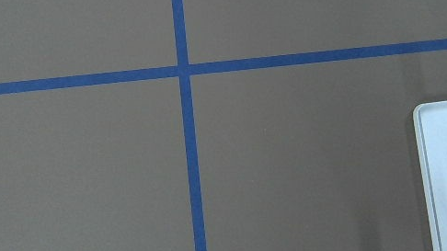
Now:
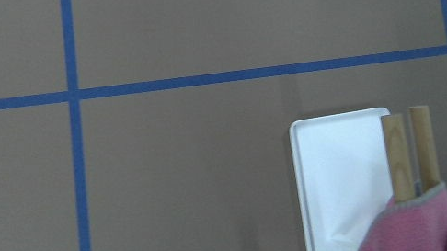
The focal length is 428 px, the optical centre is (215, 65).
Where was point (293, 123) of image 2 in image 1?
[417, 107]
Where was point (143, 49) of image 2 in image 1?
[254, 23]
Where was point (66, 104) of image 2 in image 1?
[176, 79]
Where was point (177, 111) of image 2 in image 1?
[291, 90]
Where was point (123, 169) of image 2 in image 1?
[235, 149]
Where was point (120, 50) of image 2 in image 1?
[231, 24]
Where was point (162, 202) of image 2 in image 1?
[275, 186]
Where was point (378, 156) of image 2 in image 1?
out of view
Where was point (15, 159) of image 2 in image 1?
[126, 134]
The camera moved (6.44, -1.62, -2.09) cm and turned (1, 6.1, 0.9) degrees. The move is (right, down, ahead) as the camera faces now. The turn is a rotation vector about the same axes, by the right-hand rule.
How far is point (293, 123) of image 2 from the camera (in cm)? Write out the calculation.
Match in image 1: (417, 107)
Lens distortion: small
With the camera's turn undone = (417, 107) rotated by (-1, -6.1, -0.9) degrees = (365, 110)
Shift in x = 365 - 293 = 72 px
Pixels from centre = 365 - 215 = 150 px
Depth = (focal length * move right - pixels from centre * move ahead) / shift = (428 * 6.44 - 150 * (-2.09)) / 72 = (2756.32 - (-313.5)) / 72 = 3069.82 / 72 = 42.6 cm
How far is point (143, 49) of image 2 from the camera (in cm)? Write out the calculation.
Match in image 1: (254, 23)
Lens distortion: small
With the camera's turn undone = (254, 23) rotated by (-1, -6.1, -0.9) degrees = (208, 30)
Shift in x = 208 - 143 = 65 px
Pixels from centre = 208 - 215 = -7 px
Depth = (focal length * move right - pixels from centre * move ahead) / shift = (428 * 6.44 - (-7) * (-2.09)) / 65 = (2756.32 - 14.63) / 65 = 2741.69 / 65 = 42.2 cm
